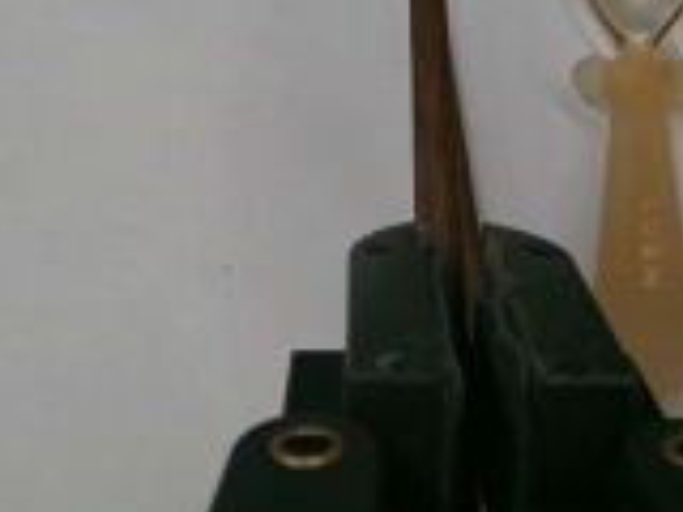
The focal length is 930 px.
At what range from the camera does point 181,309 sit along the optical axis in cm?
18.3

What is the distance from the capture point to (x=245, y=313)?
0.182m

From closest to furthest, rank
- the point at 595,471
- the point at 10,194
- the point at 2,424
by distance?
the point at 595,471 → the point at 2,424 → the point at 10,194

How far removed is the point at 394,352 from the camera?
0.249 feet

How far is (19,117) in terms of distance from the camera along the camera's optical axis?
0.212m

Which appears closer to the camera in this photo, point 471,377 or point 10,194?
point 471,377

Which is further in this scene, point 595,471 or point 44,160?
point 44,160

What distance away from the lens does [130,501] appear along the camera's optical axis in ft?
0.538

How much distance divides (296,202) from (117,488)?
2.64 inches

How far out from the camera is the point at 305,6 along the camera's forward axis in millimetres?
224

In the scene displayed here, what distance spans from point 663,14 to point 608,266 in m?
0.079

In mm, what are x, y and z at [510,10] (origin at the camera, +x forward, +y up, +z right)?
(219, 59, 40)

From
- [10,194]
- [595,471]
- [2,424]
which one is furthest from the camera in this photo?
[10,194]

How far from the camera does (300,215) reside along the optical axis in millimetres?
193

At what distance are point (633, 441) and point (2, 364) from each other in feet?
0.461

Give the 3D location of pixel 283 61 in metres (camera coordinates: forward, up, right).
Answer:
(0.215, 0.045, -0.013)

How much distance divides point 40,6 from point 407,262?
0.570ft

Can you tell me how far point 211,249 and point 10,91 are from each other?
0.222 feet

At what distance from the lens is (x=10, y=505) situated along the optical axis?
165mm

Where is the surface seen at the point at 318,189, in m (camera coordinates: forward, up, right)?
(0.196, 0.014, -0.005)

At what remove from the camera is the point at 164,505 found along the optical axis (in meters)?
0.163

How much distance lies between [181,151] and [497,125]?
6.9cm

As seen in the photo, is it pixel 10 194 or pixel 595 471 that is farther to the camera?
pixel 10 194
